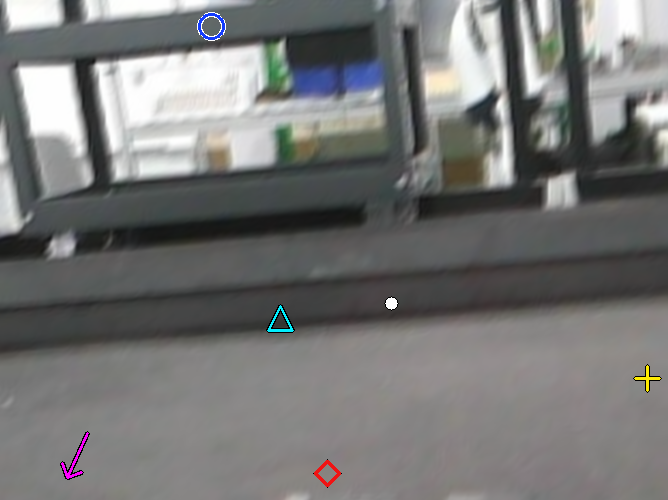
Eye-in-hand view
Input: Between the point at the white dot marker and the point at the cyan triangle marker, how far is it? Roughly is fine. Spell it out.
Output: one hundred six millimetres
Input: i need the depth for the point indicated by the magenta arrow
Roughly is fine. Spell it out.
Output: six hundred ninety-three millimetres
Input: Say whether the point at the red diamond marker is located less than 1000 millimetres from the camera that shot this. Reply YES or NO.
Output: YES
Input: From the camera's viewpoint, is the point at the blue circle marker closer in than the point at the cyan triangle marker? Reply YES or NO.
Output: NO
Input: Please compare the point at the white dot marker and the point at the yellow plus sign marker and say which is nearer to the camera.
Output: the point at the yellow plus sign marker
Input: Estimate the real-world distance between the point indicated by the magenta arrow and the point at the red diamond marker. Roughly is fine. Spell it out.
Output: one hundred seventy-three millimetres
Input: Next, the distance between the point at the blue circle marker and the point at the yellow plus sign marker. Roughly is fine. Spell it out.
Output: one thousand ninety-eight millimetres
